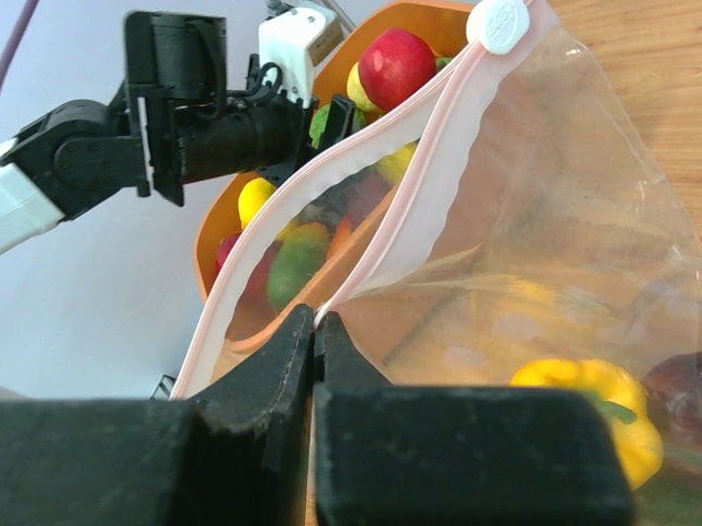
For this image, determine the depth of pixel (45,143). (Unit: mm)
roughly 291 mm
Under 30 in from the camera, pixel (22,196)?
yep
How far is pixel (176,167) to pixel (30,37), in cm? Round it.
roughly 50 cm
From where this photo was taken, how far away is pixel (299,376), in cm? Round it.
roughly 9 cm
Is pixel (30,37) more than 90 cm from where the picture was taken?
nope
